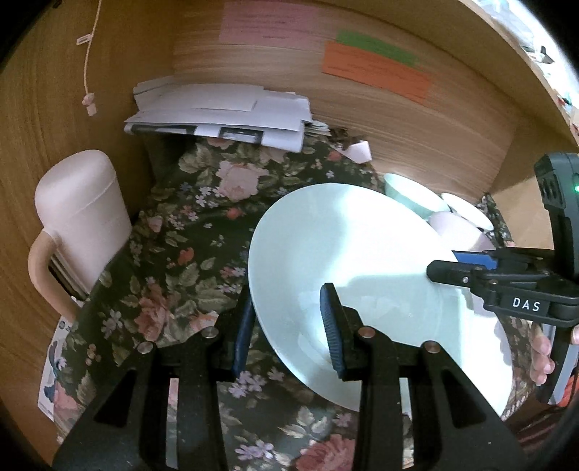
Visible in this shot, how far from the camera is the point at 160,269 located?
8.30 inches

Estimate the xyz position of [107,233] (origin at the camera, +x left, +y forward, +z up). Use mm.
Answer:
(143, 132, 0)

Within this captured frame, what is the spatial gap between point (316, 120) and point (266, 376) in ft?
0.983

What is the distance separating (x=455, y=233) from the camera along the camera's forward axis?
301 millimetres

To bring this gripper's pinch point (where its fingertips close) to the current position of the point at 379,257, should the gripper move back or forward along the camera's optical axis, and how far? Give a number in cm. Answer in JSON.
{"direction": "forward", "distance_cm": 4.5}

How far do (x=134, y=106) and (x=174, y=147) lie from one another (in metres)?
0.094

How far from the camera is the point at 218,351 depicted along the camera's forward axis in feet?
0.228

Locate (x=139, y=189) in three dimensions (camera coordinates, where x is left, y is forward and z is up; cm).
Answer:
(20.4, 24.7, 6.0)

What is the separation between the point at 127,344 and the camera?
0.466 ft

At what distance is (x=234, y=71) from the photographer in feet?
0.956

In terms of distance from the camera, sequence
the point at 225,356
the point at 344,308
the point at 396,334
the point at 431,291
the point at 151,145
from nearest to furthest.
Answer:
the point at 225,356 < the point at 344,308 < the point at 396,334 < the point at 431,291 < the point at 151,145

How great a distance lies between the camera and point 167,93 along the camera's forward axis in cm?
24.6

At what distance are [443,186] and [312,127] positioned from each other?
378 millimetres

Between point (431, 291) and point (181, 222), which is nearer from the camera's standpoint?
point (431, 291)

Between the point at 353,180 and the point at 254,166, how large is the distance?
0.493ft

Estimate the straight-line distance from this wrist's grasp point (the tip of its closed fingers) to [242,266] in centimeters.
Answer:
11.5

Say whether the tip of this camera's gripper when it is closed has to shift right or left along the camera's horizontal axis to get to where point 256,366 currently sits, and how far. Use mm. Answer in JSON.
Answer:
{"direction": "left", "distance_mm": 26}

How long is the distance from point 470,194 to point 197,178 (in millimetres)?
630

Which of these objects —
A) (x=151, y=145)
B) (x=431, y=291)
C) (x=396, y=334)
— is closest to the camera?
(x=396, y=334)

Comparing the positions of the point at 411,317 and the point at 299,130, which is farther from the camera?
the point at 299,130

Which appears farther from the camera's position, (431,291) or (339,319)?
(431,291)

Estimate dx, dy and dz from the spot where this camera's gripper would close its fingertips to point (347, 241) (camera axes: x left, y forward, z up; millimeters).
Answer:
(-48, 47, 28)

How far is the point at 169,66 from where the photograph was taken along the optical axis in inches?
10.13

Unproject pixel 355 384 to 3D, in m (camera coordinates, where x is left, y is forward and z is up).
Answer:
(-0.032, 0.085, -0.073)

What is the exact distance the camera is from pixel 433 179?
1.387ft

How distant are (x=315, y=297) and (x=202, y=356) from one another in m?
0.091

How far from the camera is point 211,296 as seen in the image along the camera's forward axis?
0.649 ft
